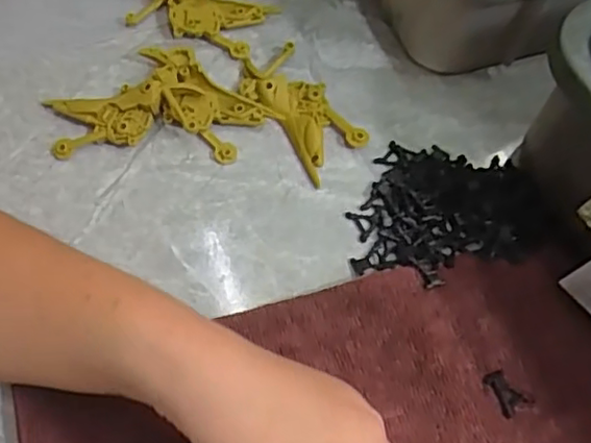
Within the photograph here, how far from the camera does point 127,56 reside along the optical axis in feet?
1.451

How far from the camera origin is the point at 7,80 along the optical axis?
16.84 inches

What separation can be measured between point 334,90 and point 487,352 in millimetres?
193

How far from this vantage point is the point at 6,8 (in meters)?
0.468

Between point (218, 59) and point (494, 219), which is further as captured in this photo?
point (218, 59)

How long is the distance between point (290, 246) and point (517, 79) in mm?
196

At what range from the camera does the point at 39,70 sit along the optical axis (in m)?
0.437

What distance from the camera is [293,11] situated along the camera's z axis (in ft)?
1.534

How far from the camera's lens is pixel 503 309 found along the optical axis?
1.235 ft

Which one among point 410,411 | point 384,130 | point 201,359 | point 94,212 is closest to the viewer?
point 201,359

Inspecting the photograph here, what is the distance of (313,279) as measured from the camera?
380 millimetres

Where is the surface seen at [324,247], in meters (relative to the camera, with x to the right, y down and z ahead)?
(0.015, 0.015, 0.387)

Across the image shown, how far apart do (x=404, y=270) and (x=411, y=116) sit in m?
0.117

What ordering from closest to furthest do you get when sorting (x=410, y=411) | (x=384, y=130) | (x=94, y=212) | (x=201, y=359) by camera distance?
(x=201, y=359)
(x=410, y=411)
(x=94, y=212)
(x=384, y=130)

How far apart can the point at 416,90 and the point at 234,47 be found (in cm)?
12.6

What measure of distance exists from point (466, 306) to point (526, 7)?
0.583ft

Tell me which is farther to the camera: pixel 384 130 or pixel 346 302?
pixel 384 130

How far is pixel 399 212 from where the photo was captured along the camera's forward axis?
1.297 ft

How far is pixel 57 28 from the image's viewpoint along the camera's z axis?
18.06 inches

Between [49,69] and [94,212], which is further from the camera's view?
[49,69]

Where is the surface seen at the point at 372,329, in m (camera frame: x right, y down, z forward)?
(0.039, 0.057, 0.361)

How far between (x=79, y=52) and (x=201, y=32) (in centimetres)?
8.9

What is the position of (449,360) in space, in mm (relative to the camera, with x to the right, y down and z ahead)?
(77, 71, 355)
